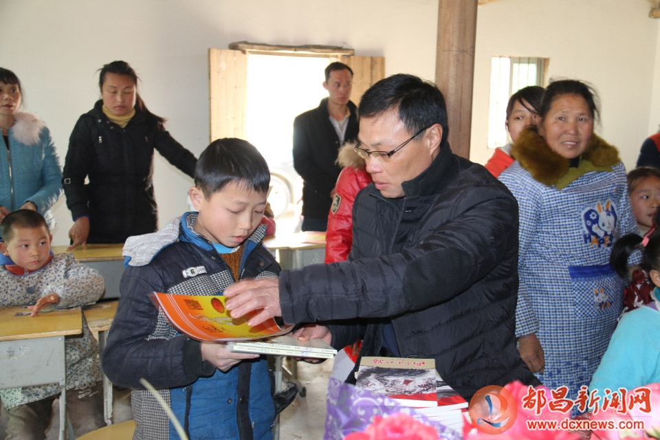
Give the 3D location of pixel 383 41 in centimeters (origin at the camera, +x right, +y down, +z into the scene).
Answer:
(74, -246, 778)

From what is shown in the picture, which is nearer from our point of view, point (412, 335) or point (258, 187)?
point (412, 335)

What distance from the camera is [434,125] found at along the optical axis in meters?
1.53

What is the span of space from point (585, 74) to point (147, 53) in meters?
6.88

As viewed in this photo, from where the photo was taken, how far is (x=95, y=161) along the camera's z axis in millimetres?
3943

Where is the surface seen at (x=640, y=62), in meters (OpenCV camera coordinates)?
(5.31, -2.69, 9.65)

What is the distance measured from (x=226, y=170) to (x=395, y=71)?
663cm

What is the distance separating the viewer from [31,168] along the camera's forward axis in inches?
150

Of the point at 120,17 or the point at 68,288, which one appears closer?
the point at 68,288

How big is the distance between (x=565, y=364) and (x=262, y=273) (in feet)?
4.56

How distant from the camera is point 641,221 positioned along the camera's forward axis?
3291 millimetres

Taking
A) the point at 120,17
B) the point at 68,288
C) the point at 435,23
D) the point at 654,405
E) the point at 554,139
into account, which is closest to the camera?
the point at 654,405

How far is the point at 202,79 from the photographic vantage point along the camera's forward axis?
6844 mm

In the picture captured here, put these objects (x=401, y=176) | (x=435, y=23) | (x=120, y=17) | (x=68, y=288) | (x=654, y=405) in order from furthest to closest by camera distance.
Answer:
(x=435, y=23), (x=120, y=17), (x=68, y=288), (x=401, y=176), (x=654, y=405)

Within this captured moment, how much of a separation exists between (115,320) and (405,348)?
77 cm

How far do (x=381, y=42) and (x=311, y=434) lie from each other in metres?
5.83

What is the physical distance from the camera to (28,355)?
2.55 m

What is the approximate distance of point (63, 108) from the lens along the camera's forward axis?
244 inches

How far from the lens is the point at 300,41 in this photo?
729 cm

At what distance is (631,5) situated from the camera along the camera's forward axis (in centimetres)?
942

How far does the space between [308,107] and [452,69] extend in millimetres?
4922

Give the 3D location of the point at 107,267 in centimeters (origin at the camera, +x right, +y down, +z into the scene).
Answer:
(-145, 31, 369)

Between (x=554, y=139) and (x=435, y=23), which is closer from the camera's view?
(x=554, y=139)
